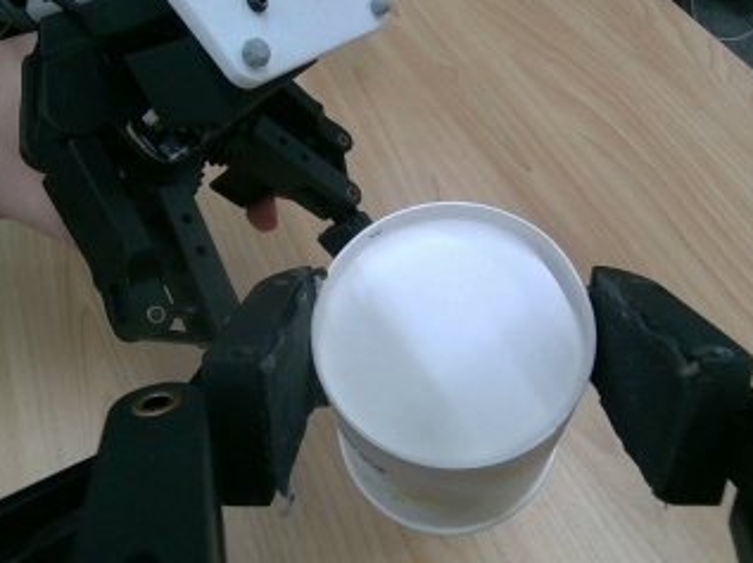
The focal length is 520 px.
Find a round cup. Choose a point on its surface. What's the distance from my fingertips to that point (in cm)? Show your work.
Where the fingertips would meet: pixel (450, 307), depth ~ 11.2 cm
Round cup: pixel (454, 326), depth ~ 9.1 cm
Forward = object depth - fingertip depth = 9.1 - 11.2 = -2.1 cm
Right of the fingertips ~ -0.1 cm
Down from the fingertips ~ 0.2 cm
Distance = sqrt(forward**2 + right**2 + down**2) = sqrt((-2.1)**2 + (-0.1)**2 + 0.2**2) = 2.1 cm
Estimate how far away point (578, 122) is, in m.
0.349
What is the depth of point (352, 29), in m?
0.132
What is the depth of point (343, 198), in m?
0.191
